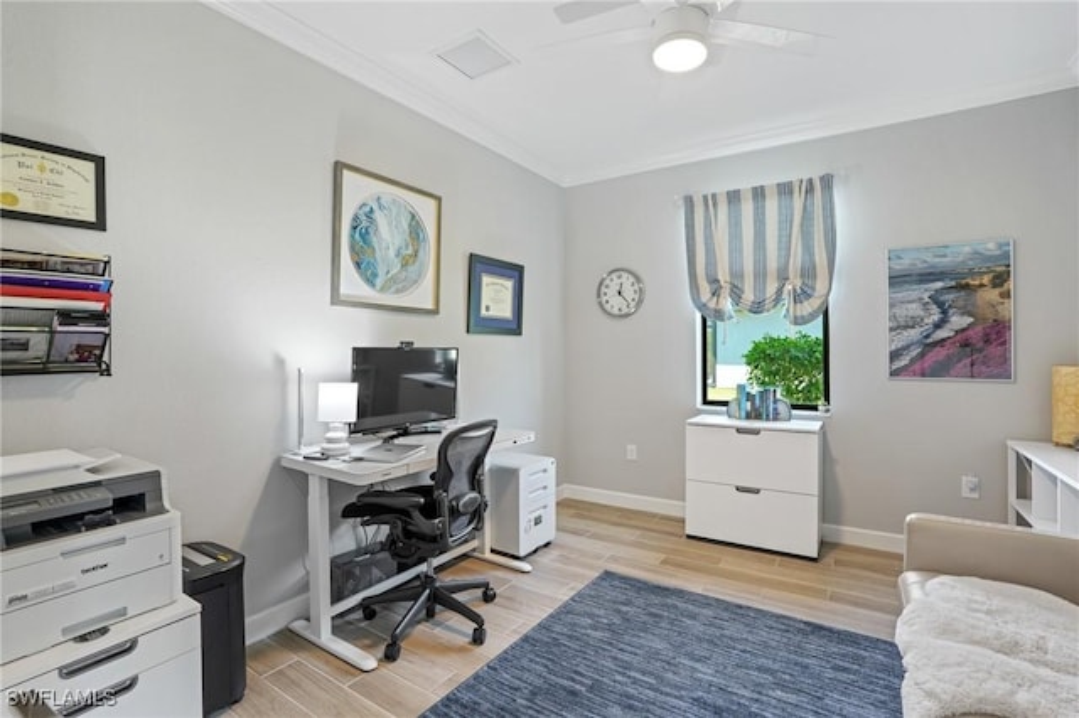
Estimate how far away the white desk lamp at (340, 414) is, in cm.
233.4
